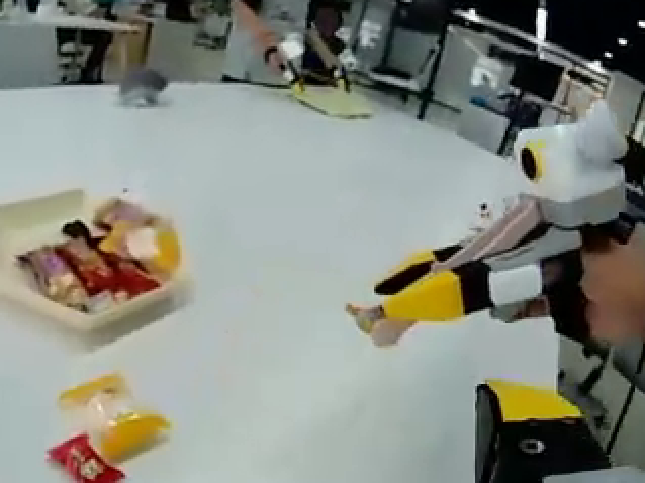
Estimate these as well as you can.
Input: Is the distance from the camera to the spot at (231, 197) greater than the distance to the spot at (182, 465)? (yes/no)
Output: Yes
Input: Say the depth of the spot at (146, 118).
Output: 0.835 m
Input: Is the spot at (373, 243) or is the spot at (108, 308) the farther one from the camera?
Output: The spot at (373, 243)
